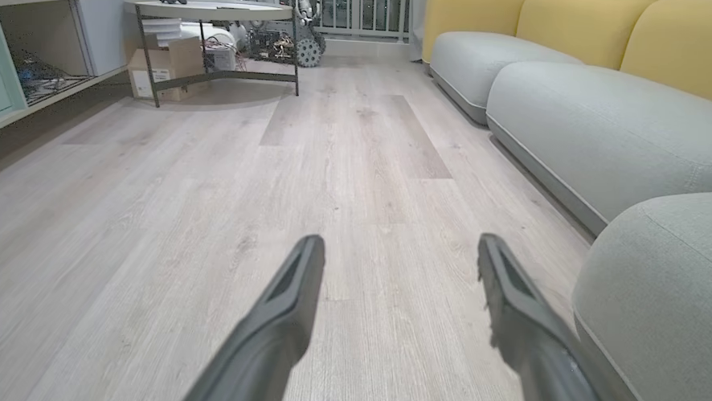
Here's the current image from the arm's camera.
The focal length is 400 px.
* **additional distance point (246, 169) beyond point (467, 211) (m):** 0.25
* **point (74, 102) distance from viewpoint (m):** 2.09
* **estimated depth of point (193, 310) (m):** 0.84
* **deeper of point (31, 70) and point (700, 96):** point (31, 70)
